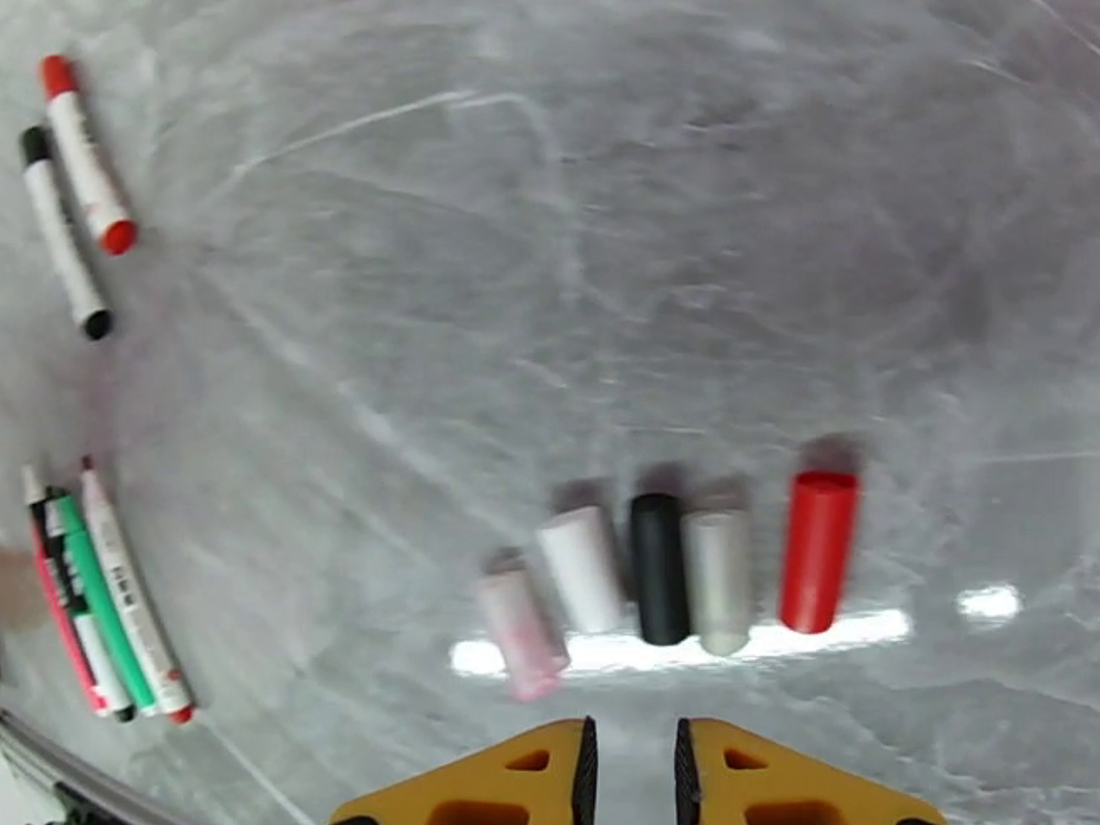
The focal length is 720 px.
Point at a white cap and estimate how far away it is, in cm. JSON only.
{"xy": [573, 541], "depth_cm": 18.0}
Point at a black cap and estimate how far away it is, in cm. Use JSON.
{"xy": [653, 513], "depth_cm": 17.4}
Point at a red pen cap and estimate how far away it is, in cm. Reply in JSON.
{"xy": [822, 496], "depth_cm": 15.9}
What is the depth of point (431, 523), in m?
0.206
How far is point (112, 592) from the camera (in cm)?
26.7
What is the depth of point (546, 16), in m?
0.175
